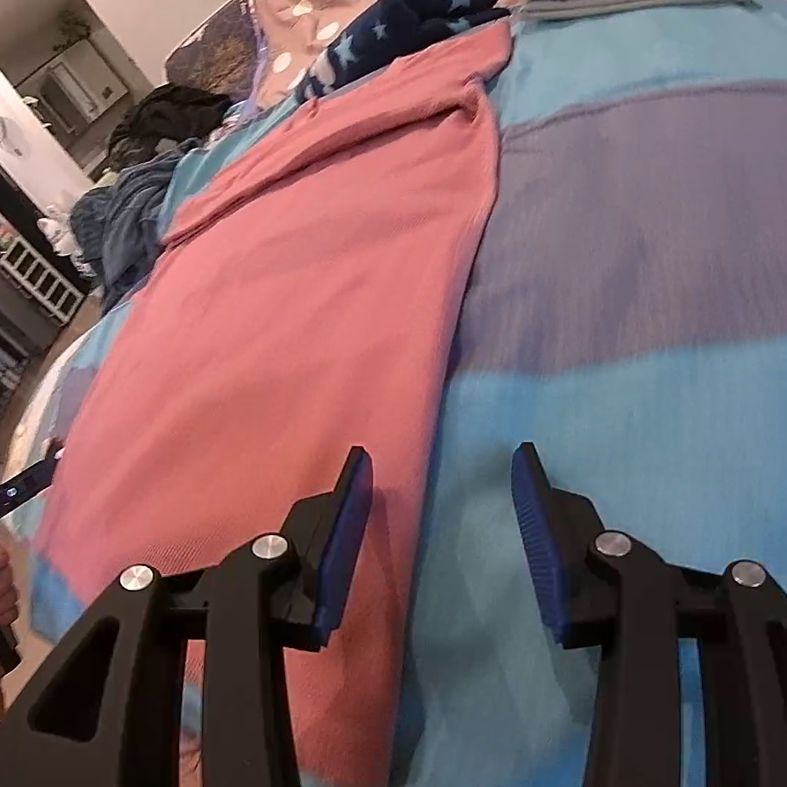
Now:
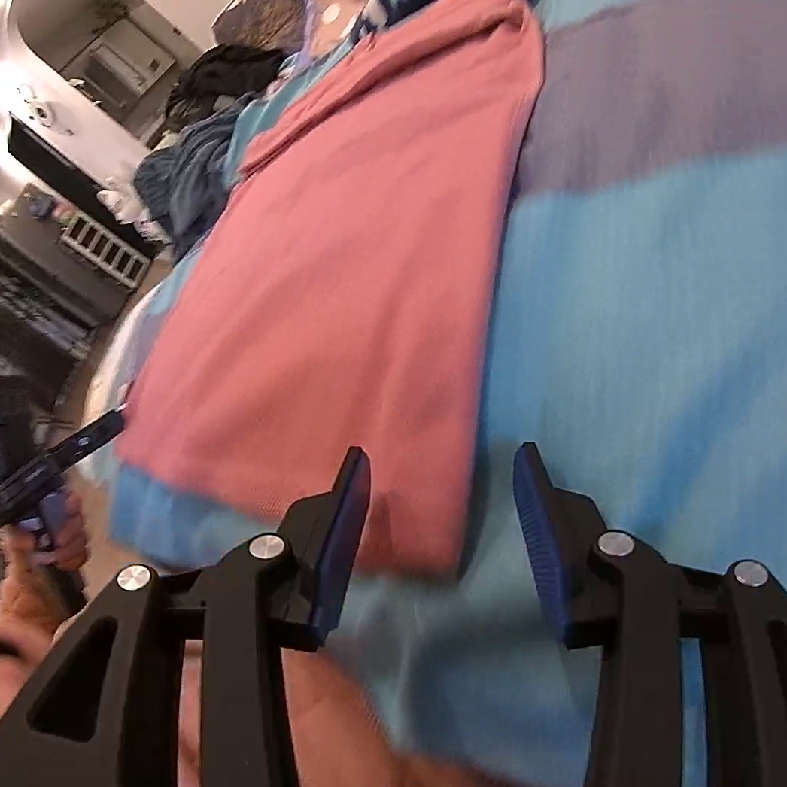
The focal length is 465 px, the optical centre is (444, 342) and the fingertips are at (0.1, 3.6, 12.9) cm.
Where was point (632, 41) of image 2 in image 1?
[603, 152]
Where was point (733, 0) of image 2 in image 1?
[720, 106]
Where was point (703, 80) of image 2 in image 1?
[686, 217]
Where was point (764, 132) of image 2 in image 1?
[755, 298]
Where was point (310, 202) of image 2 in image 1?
[230, 302]
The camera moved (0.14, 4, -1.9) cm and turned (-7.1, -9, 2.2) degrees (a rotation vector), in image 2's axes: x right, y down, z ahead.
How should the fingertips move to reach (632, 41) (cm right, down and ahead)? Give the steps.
Match in image 1: (603, 152)
Lens distortion: too large to triangulate
Depth by eye ≈ 18.5 cm
Right of the camera ≈ 9.5 cm
Down from the camera ≈ -15.3 cm
Offset = (right, down, depth) - fingertips = (9.5, -15.3, 18.5) - (0.1, 3.6, 12.9) = (9.4, -18.9, 5.6) cm
Between the fingers? no
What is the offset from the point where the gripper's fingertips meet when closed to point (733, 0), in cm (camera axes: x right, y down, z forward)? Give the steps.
Match in image 1: (720, 106)
Lens distortion: too large to triangulate
Depth by eye ≈ 15.9 cm
Right of the camera ≈ 15.5 cm
Down from the camera ≈ -18.3 cm
Offset = (right, down, depth) - fingertips = (15.5, -18.3, 15.9) - (0.1, 3.6, 12.9) = (15.4, -21.9, 3.0) cm
Between the fingers? no
